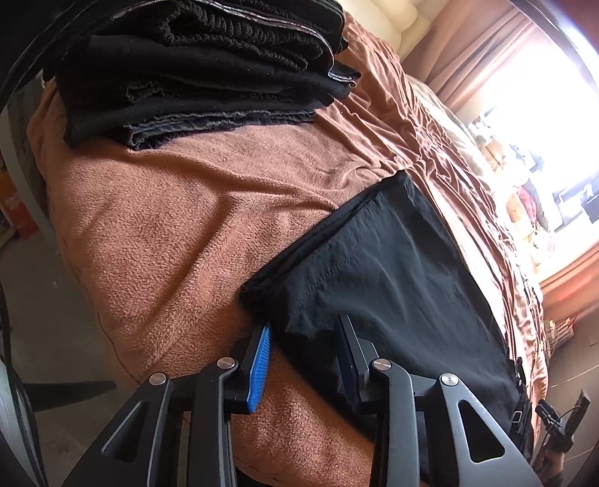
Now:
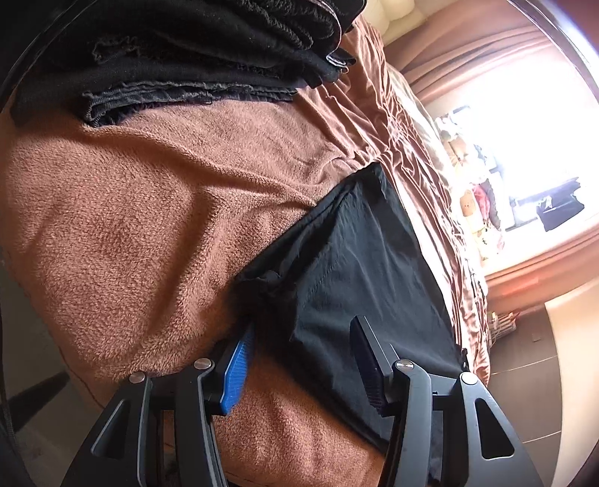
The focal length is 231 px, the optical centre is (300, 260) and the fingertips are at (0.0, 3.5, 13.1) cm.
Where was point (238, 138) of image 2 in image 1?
[260, 155]
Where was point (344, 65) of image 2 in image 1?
[350, 80]
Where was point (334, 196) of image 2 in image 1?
[356, 203]
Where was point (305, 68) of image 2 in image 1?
[311, 88]
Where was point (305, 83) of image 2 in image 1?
[320, 103]
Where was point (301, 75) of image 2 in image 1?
[313, 96]
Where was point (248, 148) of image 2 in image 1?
[269, 163]
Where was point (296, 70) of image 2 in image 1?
[306, 92]
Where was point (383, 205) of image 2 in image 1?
[412, 213]
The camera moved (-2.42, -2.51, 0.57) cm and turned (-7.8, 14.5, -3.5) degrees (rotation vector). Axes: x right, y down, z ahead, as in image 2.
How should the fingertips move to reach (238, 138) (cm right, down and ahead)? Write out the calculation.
In image 1: (260, 155)
Lens distortion: too large to triangulate
Depth by eye ≈ 13.8 cm
Right of the camera ≈ -4.2 cm
Down from the camera ≈ -8.3 cm
From the fingertips = (right, down, depth) − fingertips = (-4.2, -8.3, 13.8) − (0.0, 3.5, 13.1) = (-4.2, -11.8, 0.7) cm
Would the fingertips close on that exact spot? no
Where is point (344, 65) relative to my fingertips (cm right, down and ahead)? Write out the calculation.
In image 1: (350, 80)
Lens distortion: too large to triangulate
Depth by eye ≈ 17.7 cm
Right of the camera ≈ 4.7 cm
Down from the camera ≈ -20.7 cm
From the fingertips = (right, down, depth) − fingertips = (4.7, -20.7, 17.7) − (0.0, 3.5, 13.1) = (4.7, -24.2, 4.6) cm
Would the fingertips close on that exact spot? no
